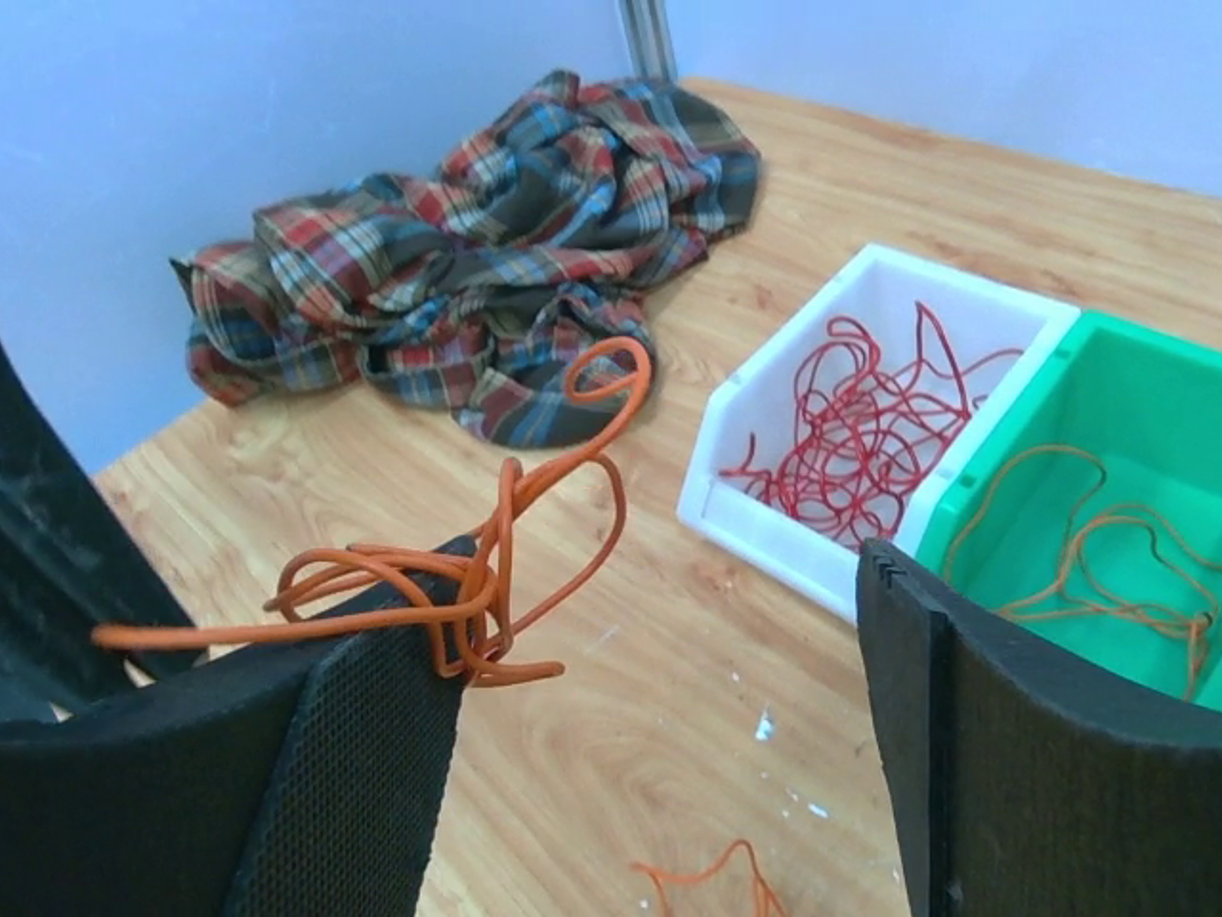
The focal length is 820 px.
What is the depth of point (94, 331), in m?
0.560
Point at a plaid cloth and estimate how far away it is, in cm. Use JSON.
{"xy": [438, 285], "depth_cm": 52.4}
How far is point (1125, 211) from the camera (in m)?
0.562
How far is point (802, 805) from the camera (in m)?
0.340
